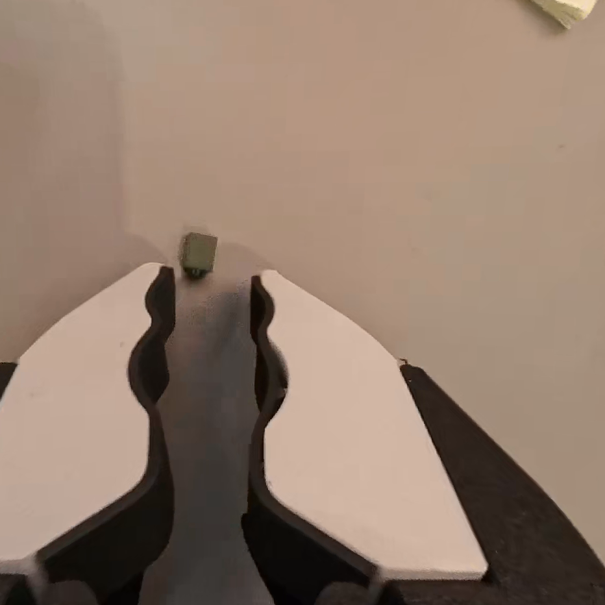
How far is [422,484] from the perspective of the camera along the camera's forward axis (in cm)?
7.6

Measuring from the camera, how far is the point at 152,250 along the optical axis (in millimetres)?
143

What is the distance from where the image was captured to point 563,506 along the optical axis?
0.191 m

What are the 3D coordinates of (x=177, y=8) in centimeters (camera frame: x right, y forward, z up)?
(-3.7, 14.4, 8.3)

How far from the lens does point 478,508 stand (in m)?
0.074

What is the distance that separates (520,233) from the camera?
0.599ft

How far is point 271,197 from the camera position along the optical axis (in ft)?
0.508

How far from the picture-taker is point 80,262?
0.137 metres

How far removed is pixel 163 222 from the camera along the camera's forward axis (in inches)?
5.68

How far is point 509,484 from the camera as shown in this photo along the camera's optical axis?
7.9 centimetres
